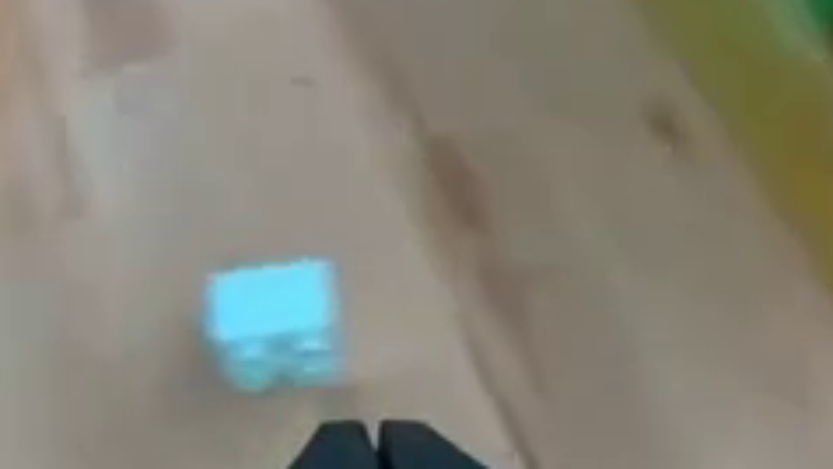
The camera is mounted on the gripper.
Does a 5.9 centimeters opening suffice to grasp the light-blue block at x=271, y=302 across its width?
Yes.

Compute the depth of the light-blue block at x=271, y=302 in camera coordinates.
It's about 29.7 centimeters away.

